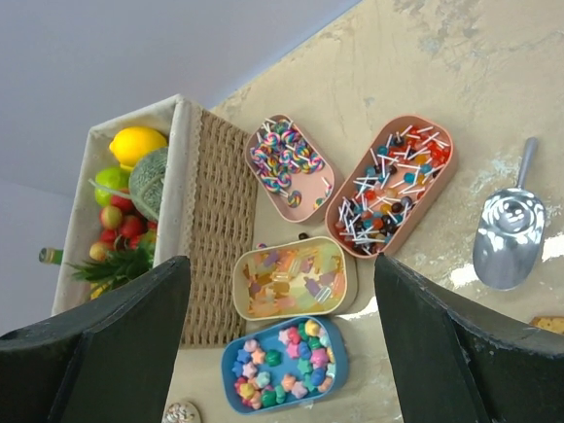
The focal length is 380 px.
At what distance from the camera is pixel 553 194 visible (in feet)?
1.341

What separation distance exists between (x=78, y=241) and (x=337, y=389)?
47.3cm

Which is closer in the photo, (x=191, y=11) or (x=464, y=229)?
(x=464, y=229)

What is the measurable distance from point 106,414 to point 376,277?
0.103m

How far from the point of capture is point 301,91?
25.57 inches

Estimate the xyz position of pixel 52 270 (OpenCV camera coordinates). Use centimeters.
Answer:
(-53.3, 13.8, 88.3)

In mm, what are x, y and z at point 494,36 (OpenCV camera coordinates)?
(271, -224, 486)

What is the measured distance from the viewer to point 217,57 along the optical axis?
69.0cm

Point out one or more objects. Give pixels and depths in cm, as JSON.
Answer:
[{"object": "brown tray", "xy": [388, 188], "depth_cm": 50.7}, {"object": "sprinkled doughnut", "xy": [181, 421], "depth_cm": 59.2}, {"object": "blue tray", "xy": [281, 365], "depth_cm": 54.3}, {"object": "pink tray", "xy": [286, 163], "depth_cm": 60.2}, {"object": "yellow tray", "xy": [292, 278], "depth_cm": 56.3}]

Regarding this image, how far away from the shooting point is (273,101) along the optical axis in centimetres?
68.1

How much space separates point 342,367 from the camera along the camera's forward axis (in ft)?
1.558

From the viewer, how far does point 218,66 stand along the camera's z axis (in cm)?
70.9

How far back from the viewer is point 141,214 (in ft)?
1.920

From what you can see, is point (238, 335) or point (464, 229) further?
point (238, 335)

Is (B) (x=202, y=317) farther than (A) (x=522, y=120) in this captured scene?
Yes

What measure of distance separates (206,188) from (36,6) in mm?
353

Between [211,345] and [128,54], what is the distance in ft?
1.625

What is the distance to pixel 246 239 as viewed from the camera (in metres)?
0.622
